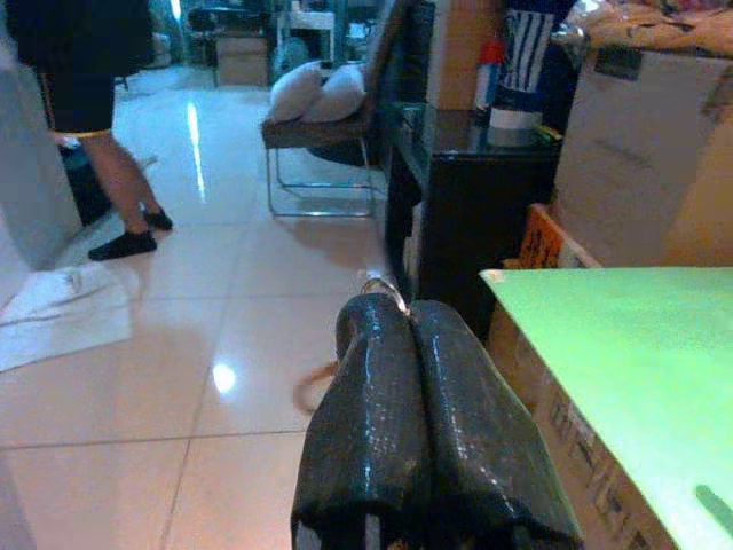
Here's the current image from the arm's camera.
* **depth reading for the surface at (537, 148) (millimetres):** 962
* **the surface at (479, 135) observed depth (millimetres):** 1014
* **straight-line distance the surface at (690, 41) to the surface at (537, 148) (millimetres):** 352
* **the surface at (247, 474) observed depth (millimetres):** 838
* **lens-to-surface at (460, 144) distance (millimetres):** 956
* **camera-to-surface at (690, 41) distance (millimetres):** 625
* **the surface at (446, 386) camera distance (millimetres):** 66
